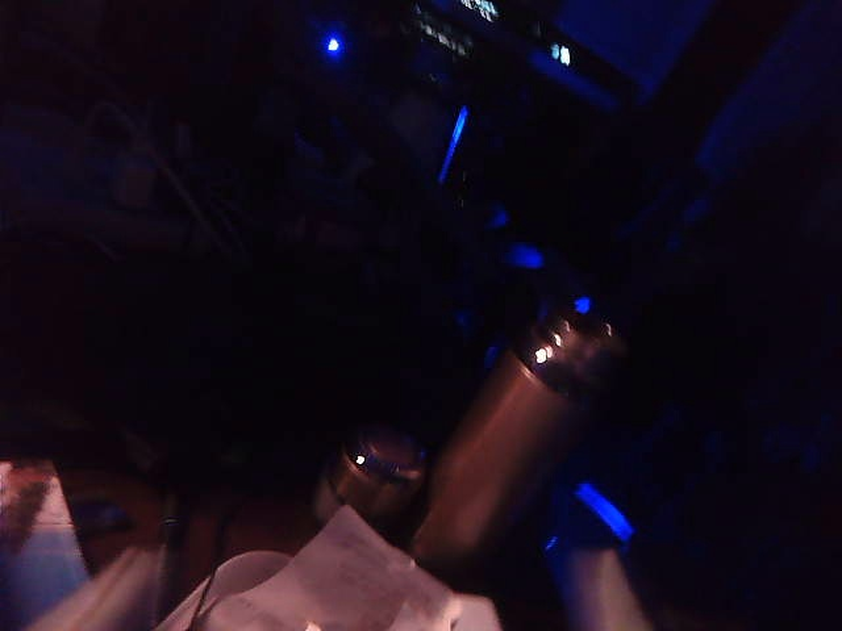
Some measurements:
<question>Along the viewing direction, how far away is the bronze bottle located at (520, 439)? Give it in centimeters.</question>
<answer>around 38.4 centimeters</answer>
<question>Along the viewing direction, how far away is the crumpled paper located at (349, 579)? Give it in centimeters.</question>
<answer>around 25.5 centimeters</answer>
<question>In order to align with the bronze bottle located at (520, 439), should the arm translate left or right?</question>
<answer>right</answer>
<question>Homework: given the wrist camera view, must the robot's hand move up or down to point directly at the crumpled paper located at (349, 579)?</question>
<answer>down</answer>
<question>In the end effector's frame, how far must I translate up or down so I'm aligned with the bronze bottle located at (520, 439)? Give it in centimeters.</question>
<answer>down: 17.6 centimeters</answer>
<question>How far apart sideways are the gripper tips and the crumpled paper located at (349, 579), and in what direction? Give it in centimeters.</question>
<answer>left: 2.7 centimeters</answer>
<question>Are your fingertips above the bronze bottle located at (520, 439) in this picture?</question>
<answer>no</answer>
